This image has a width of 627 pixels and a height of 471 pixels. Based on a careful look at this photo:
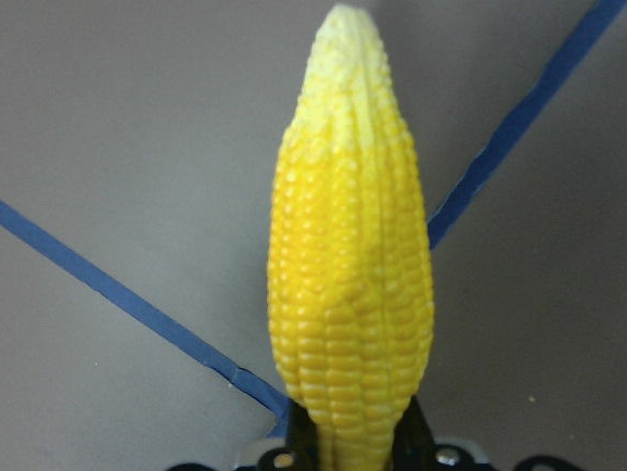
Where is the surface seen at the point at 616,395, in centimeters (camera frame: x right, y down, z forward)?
(13.5, 7.1, 22.4)

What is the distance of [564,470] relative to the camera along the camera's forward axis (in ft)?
0.345

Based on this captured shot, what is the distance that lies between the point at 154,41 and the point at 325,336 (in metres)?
0.152

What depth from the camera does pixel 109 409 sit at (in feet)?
0.792

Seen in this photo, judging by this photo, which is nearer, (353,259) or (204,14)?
(353,259)

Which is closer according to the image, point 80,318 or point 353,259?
point 353,259

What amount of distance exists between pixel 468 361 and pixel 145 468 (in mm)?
163

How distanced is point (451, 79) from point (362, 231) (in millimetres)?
110

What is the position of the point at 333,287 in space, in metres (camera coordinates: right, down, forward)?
(0.005, 0.013, 0.126)

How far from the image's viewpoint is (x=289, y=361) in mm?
134

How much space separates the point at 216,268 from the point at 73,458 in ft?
0.405

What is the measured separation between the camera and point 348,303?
0.412ft

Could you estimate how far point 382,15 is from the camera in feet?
0.664

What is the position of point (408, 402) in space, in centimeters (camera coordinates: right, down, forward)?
(2.6, 4.5, 13.6)

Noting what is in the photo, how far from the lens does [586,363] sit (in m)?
0.222

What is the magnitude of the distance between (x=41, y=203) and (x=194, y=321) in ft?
0.284

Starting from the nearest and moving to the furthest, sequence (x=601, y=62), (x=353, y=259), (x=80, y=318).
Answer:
(x=353, y=259)
(x=601, y=62)
(x=80, y=318)

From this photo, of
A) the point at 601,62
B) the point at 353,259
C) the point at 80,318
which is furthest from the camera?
the point at 80,318

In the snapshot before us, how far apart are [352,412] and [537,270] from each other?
12.6 cm

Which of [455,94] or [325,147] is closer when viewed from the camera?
[325,147]

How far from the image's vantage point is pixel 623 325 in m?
0.218

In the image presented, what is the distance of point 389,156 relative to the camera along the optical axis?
0.130 m

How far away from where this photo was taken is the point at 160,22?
20.8 cm
